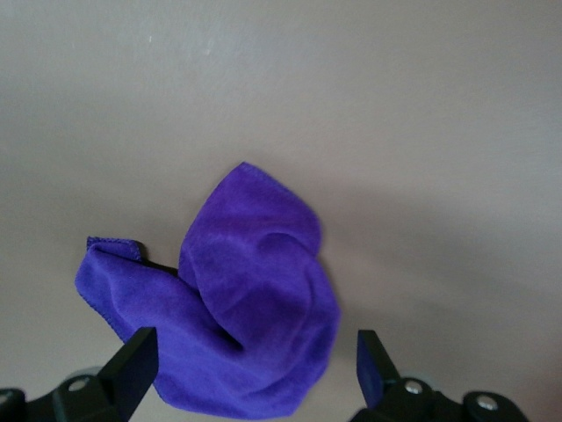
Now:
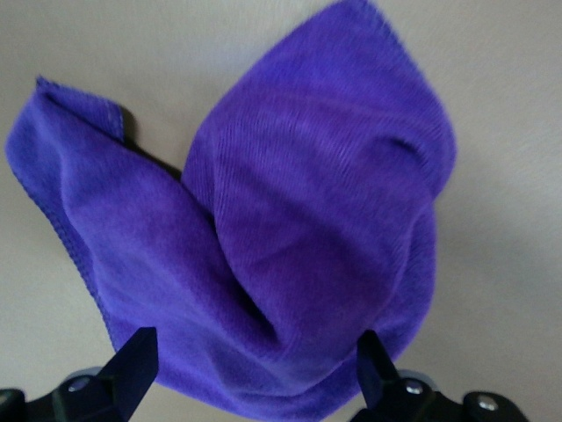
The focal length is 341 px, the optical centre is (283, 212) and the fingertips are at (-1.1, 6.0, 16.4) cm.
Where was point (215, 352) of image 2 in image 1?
[221, 376]
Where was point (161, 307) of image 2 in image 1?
[183, 355]
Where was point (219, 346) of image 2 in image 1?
[223, 370]
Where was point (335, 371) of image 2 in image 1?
[295, 367]
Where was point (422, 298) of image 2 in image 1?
[330, 309]
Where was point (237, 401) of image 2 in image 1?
[243, 405]
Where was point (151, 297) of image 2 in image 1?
[175, 349]
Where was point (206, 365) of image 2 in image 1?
[220, 388]
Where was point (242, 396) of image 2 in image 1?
[243, 399]
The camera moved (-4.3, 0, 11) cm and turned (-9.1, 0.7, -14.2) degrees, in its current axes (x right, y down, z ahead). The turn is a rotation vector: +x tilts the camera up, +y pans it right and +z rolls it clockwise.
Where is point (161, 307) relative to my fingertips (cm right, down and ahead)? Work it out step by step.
Match in image 1: (183, 355)
Lens distortion: small
Without the rotation = (183, 355) rotated by (9.1, -0.7, 14.2) degrees = (159, 268)
Disparity in y = 268 − 307 = -39 px
Pixels from centre = 268 − 212 = 56 px
Depth = (focal length × move down − pixels from centre × move ahead) ÷ disparity = (341 × 0 − 56 × 11) ÷ (-39) = (0 − 616) ÷ (-39) = -616 ÷ (-39) = 15.8 cm
Right of the camera = (x − centre x) × depth ÷ focal length = (161 − 283) × 15.8 ÷ 341 = -5.7 cm
Down from the camera = (y − centre y) × depth ÷ focal length = (307 − 212) × 15.8 ÷ 341 = 4.4 cm
From the fingertips = (right, down, depth) − fingertips = (-5.7, 4.4, 15.8) − (-1.1, 6.0, 16.4) = (-4.6, -1.6, -0.6) cm
Between the fingers? maybe
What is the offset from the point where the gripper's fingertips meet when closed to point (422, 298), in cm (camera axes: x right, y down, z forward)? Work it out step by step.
Match in image 1: (330, 309)
Lens distortion: small
Without the rotation = (330, 309) rotated by (9.1, -0.7, 14.2) degrees = (306, 261)
Disparity in x = 306 − 422 = -116 px
Pixels from centre = 306 − 283 = 23 px
Depth = (focal length × move right − pixels from centre × move ahead) ÷ disparity = (341 × (-4.3) − 23 × 11) ÷ (-116) = (-1466.3 − 253) ÷ (-116) = -1719.3 ÷ (-116) = 14.8 cm
Right of the camera = (x − centre x) × depth ÷ focal length = (422 − 283) × 14.8 ÷ 341 = 6.0 cm
Down from the camera = (y − centre y) × depth ÷ focal length = (298 − 212) × 14.8 ÷ 341 = 3.7 cm
From the fingertips = (right, down, depth) − fingertips = (6.0, 3.7, 14.8) − (-1.1, 6.0, 16.4) = (7.1, -2.3, -1.6) cm
Between the fingers? no
